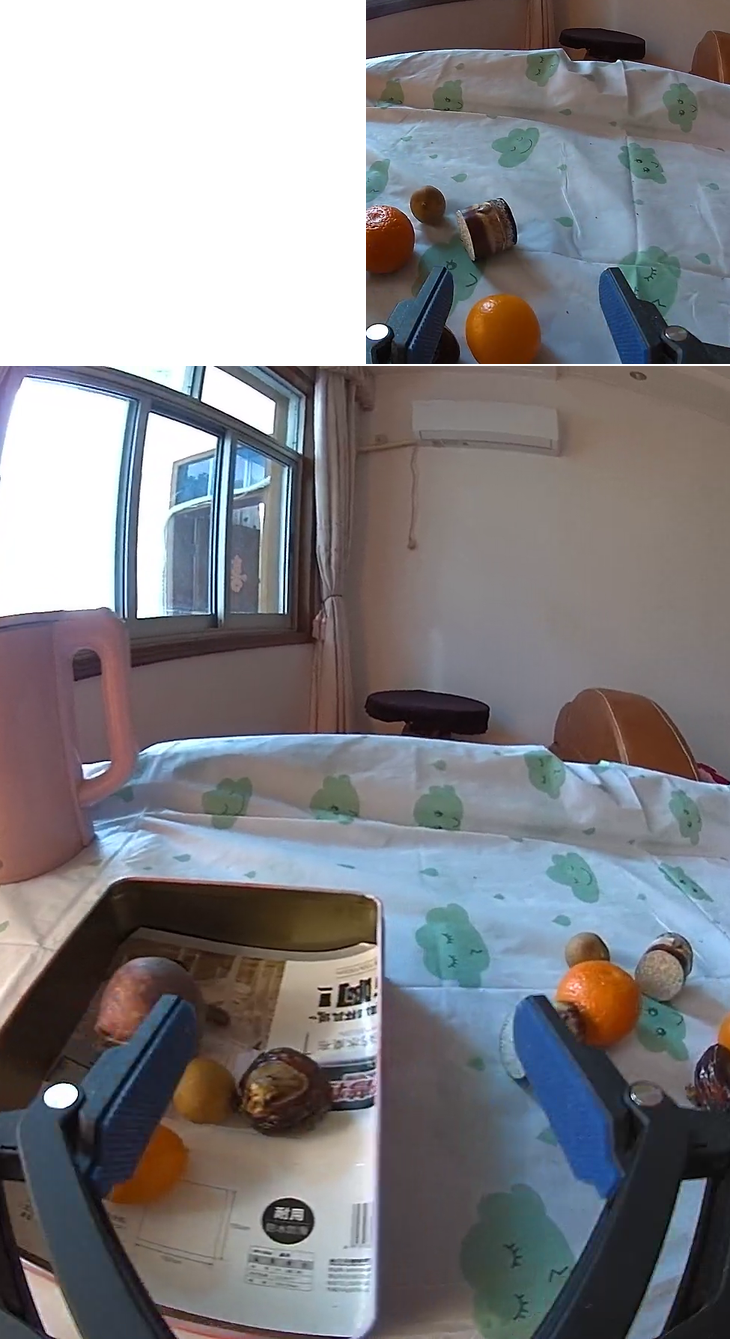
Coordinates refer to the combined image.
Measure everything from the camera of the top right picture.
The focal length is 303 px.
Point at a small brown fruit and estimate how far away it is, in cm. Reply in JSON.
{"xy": [428, 202], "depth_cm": 20.5}
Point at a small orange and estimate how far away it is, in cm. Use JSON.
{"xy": [503, 331], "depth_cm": 12.2}
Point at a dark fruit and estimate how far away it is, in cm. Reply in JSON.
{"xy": [442, 357], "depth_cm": 12.1}
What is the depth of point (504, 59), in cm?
36.6
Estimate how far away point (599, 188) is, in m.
0.243
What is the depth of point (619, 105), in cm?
32.2
